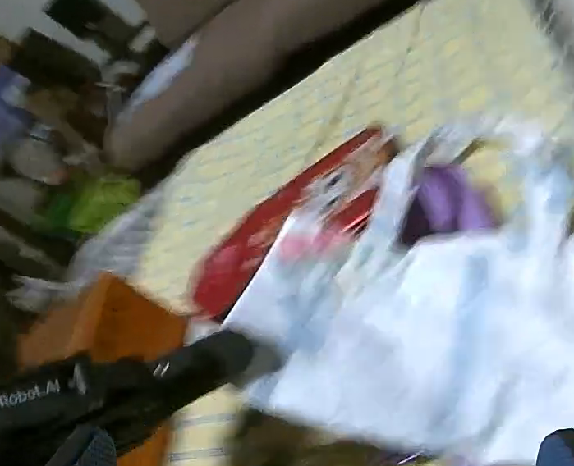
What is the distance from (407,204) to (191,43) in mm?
1308

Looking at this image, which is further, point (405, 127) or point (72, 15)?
point (72, 15)

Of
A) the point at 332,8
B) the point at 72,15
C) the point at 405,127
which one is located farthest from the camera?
the point at 72,15

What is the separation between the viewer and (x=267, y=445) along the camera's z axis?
0.30m

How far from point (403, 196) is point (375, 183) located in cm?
3.0

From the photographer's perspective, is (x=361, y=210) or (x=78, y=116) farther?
(x=78, y=116)

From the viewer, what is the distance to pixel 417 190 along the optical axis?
0.914ft

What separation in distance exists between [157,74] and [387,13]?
0.79 m

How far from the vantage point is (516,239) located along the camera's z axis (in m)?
0.23

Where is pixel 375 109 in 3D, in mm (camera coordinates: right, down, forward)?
(79, -114, 452)

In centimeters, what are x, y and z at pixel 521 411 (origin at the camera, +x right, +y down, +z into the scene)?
(9.7, 7.2, 18.5)

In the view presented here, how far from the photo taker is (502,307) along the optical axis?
8.51 inches

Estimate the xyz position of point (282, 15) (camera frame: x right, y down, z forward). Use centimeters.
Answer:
(-1.7, -48.7, 106.4)

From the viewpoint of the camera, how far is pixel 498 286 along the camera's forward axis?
0.22 meters

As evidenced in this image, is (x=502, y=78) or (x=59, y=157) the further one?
(x=59, y=157)

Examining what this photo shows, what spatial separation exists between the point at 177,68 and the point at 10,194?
49.05 inches

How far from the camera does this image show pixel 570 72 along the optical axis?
298mm

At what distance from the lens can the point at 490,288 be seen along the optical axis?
22.4 centimetres

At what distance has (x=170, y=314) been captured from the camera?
419 mm

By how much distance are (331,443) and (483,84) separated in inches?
11.18

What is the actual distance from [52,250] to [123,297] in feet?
4.87

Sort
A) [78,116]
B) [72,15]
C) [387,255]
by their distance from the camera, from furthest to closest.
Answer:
1. [72,15]
2. [78,116]
3. [387,255]

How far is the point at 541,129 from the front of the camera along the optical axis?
0.29 m
